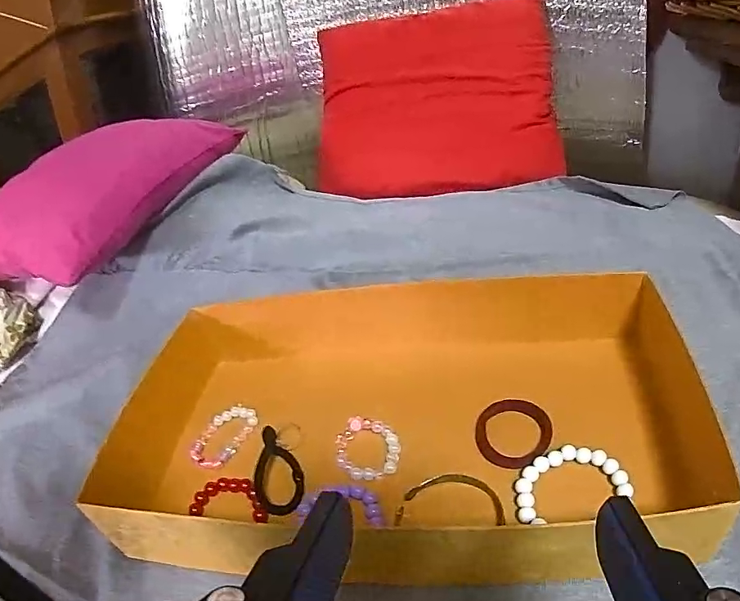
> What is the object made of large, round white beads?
It is a beaded bracelet.
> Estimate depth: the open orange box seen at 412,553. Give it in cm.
20.8 centimeters
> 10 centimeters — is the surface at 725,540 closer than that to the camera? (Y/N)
N
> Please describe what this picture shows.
An open orange box holding several bracelets and bangles rests on a grey cloth, with a red cushion and a pink cushion behind it and dark gripper fingers in the foreground.
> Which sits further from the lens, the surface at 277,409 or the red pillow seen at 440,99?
the red pillow seen at 440,99
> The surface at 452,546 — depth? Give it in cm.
19.9 centimeters
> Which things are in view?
In view are an open box, several beaded bracelets, a dark red ring-shaped bangle, a thin bronze-coloured bangle, a black looped band, two cushions, a grey cloth and two gripper fingers.
